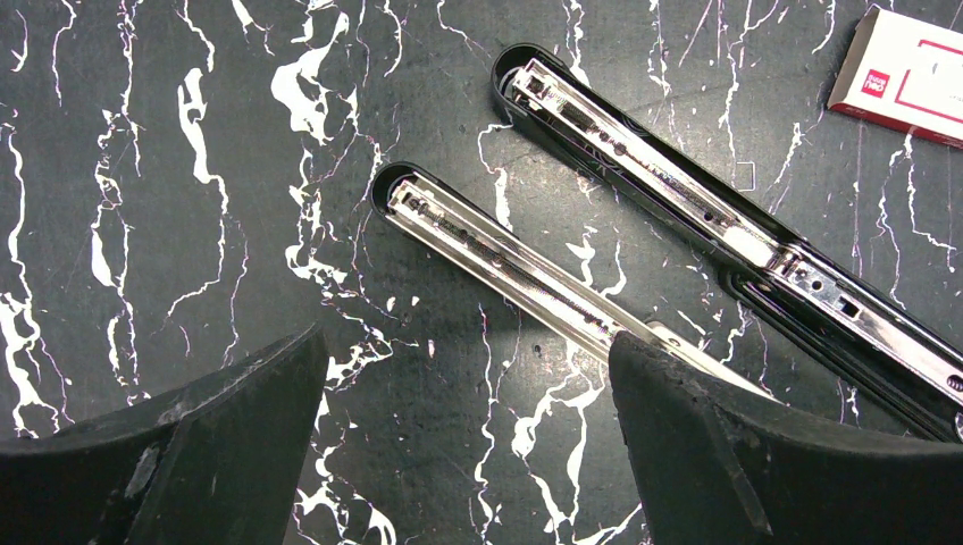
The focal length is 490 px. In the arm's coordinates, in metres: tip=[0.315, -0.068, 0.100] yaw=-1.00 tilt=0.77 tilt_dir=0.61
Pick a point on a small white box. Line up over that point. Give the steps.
Small white box: at (897, 90)
Going straight down, the gripper lands at: (473, 296)
Error right in the picture ≈ 0.179 m
Error up in the picture ≈ 0.090 m
Picture right, in the arm's axes = (cos(yaw), sin(yaw)) = (cos(-1.00), sin(-1.00)) = (0.540, -0.841)
Picture up, in the arm's axes = (-sin(yaw), cos(yaw)) = (0.841, 0.540)
Move = error right × picture right + error up × picture up = 0.179 × (0.540, -0.841) + 0.090 × (0.841, 0.540) = (0.172, -0.102) m
Goal = tip + move = (0.315, -0.068) + (0.172, -0.102) = (0.487, -0.170) m
Distance to move = √(0.172² + (-0.102)²) = 0.200 m
Lined up before moving (within 0.02 m)? 0.200 ≥ 0.02, so no
